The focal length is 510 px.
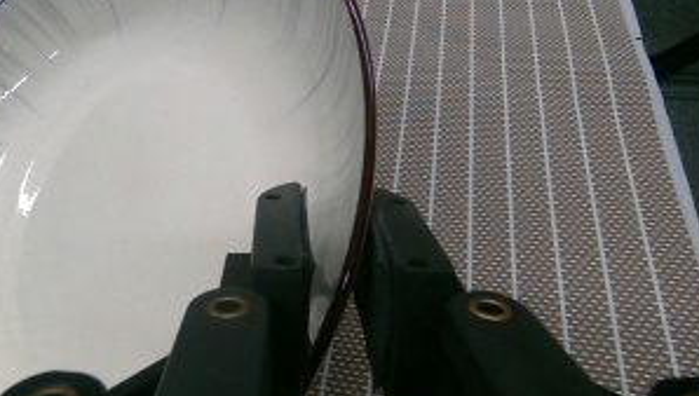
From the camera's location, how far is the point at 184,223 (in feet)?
0.47

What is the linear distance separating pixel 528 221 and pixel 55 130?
0.17 m

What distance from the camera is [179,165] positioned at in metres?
0.15

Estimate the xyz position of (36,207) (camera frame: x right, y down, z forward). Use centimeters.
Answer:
(-11.0, 0.3, 16.7)

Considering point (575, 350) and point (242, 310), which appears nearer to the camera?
point (242, 310)

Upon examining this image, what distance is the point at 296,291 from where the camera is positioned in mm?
74

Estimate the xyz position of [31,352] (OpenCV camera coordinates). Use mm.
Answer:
(-100, 49, 147)

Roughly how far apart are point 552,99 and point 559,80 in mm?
12

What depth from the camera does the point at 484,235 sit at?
16.8 centimetres

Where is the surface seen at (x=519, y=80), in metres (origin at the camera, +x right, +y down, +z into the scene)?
(0.067, -0.047, 0.216)

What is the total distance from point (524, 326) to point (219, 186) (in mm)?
98

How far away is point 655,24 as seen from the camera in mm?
1453

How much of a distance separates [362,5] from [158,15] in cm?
12.8

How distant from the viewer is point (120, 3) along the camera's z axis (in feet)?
0.54

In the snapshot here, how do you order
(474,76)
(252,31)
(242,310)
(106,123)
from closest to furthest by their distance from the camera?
(242,310) < (252,31) < (106,123) < (474,76)

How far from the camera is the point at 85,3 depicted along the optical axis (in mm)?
166

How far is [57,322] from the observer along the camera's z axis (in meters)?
0.15

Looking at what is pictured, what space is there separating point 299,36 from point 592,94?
0.13 metres

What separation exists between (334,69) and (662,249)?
117 millimetres

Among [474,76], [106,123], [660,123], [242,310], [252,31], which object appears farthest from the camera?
[474,76]

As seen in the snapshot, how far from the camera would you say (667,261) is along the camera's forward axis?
0.16 m

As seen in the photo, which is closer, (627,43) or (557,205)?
(557,205)

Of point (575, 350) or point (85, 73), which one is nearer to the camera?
point (575, 350)
